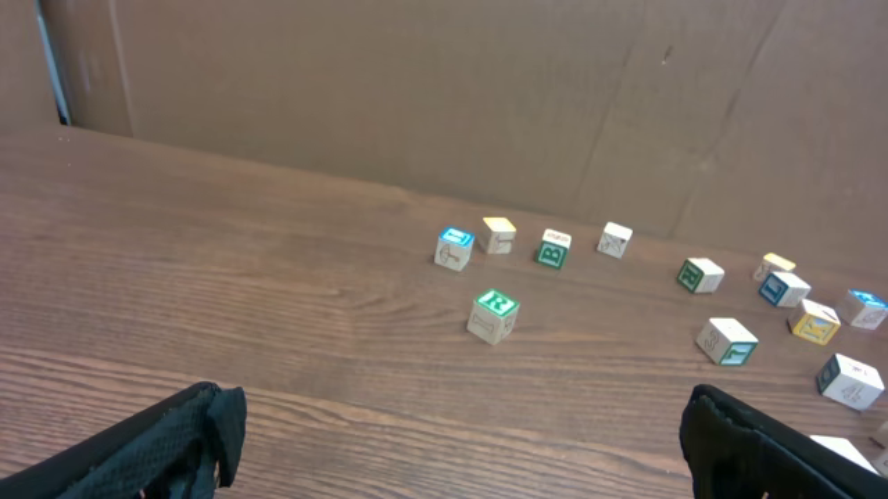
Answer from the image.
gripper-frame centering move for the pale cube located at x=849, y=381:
337 mm to the right / 189 mm down
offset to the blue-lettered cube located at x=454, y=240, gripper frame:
9 mm to the right / 116 mm down / 338 mm forward
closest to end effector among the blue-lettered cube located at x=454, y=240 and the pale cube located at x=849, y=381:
the blue-lettered cube
